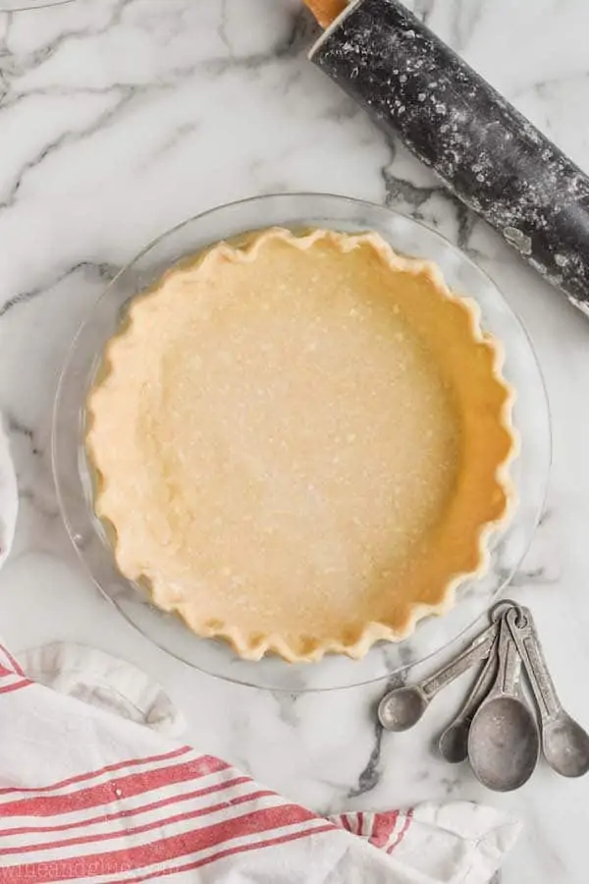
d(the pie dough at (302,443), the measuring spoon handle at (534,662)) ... 17.7 cm
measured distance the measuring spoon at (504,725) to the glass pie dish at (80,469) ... 27.2 cm
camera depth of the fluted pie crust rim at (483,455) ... 104.2 cm
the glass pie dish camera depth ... 106.1 cm
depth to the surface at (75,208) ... 105.9 cm
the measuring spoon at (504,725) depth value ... 107.7 cm
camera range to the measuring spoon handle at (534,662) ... 107.5 cm
